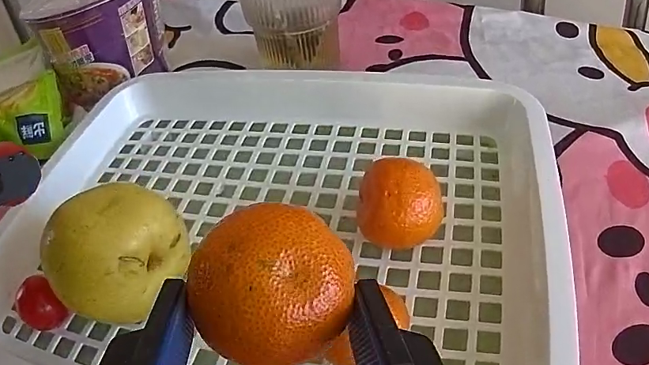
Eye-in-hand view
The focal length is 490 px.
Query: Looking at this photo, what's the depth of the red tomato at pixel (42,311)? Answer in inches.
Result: roughly 8.9 in
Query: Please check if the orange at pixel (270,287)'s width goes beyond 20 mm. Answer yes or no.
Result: yes
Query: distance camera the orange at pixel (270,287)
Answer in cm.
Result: roughly 10.3 cm
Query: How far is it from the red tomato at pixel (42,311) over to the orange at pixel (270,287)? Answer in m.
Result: roughly 0.176 m
